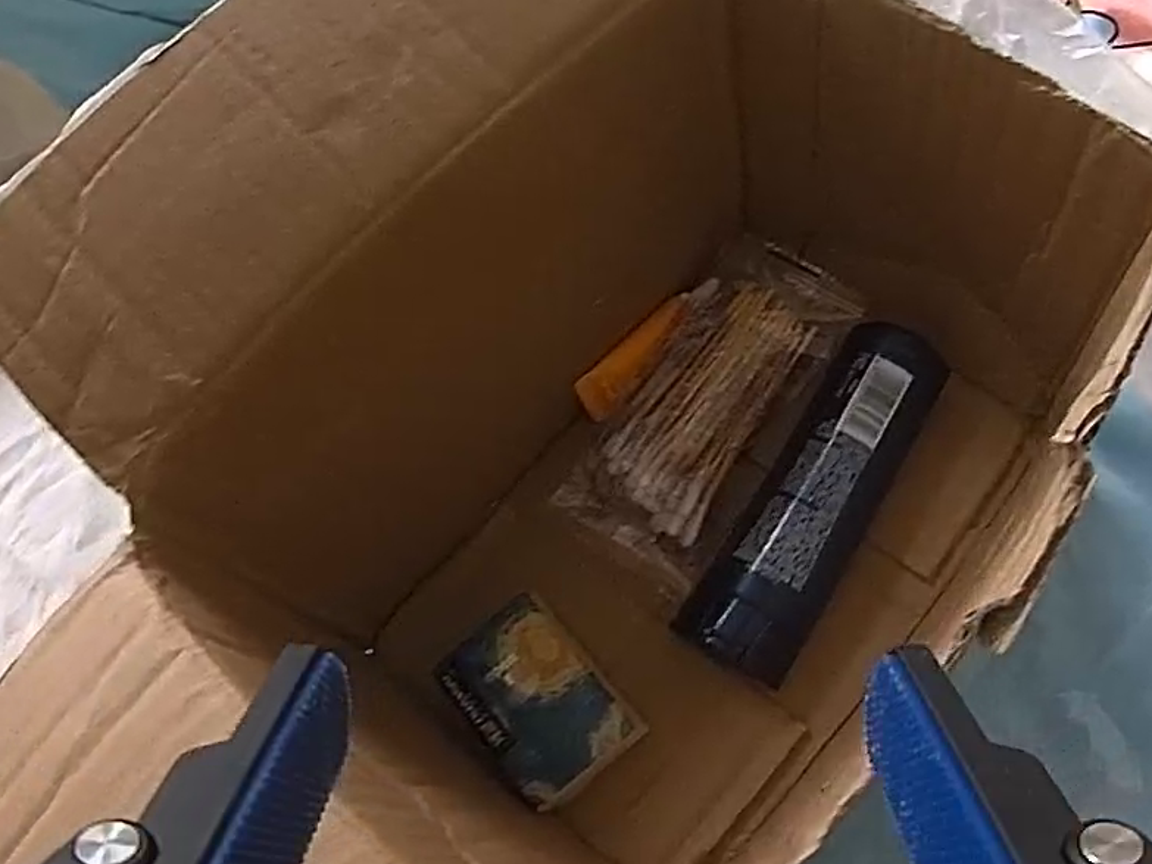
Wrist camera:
### Do you know how wide the dark bottle is in inches? Tell me briefly.
Close to 1.5 inches.

